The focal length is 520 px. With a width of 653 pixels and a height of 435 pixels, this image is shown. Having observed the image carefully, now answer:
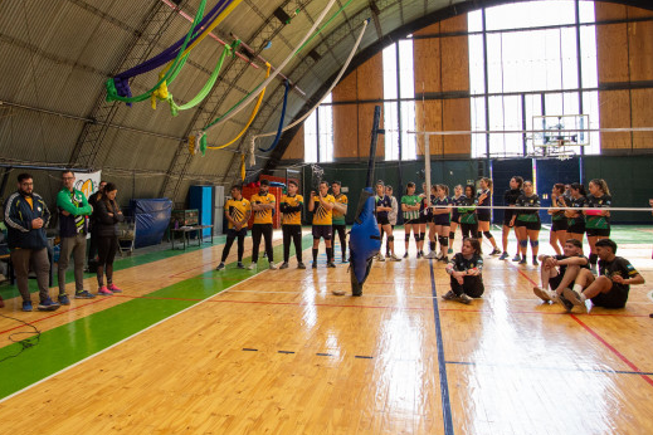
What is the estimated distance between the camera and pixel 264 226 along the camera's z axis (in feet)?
31.9

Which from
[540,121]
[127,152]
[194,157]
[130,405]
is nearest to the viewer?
[130,405]

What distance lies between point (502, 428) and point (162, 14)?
36.7 ft

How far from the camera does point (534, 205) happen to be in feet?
34.1

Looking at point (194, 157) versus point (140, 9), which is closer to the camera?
point (140, 9)

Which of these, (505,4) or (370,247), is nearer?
(370,247)

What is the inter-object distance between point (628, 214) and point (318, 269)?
16852mm

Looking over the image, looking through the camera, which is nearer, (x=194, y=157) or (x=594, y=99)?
(x=194, y=157)

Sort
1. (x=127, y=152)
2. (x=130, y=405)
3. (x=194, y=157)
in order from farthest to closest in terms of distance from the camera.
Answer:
1. (x=194, y=157)
2. (x=127, y=152)
3. (x=130, y=405)

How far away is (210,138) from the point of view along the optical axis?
1760 cm

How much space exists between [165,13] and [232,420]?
1066 cm

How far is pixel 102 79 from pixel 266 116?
997 centimetres

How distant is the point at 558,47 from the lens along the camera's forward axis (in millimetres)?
21409

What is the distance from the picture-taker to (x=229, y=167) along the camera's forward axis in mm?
19899

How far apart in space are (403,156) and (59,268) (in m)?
17.5

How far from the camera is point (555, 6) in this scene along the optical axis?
21.6 meters

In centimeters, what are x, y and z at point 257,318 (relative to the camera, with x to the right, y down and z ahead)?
(-81, 112, 585)

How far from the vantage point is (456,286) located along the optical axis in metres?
6.96

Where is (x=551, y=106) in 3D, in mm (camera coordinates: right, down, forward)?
(8580, -4425, 21305)

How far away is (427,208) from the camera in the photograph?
36.7 ft

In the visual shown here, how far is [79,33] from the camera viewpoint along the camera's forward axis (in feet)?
32.9

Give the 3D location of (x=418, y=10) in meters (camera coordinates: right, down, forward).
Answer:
(3.63, -8.50, 21.25)

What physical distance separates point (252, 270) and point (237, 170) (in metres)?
11.8
